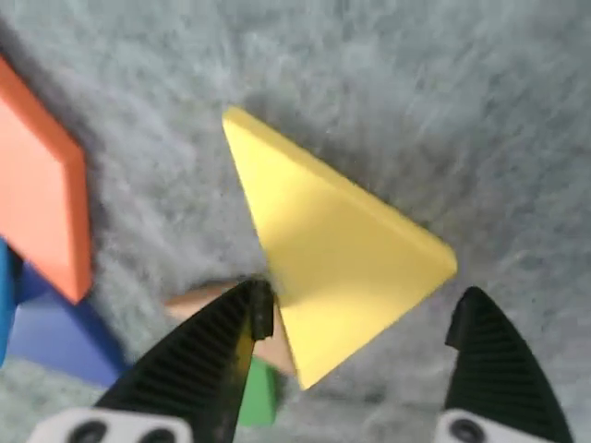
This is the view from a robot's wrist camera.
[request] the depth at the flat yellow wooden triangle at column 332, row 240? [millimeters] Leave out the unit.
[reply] 107
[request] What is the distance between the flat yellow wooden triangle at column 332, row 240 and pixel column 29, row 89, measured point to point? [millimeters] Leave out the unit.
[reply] 84
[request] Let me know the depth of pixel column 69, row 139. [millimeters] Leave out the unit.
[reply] 106
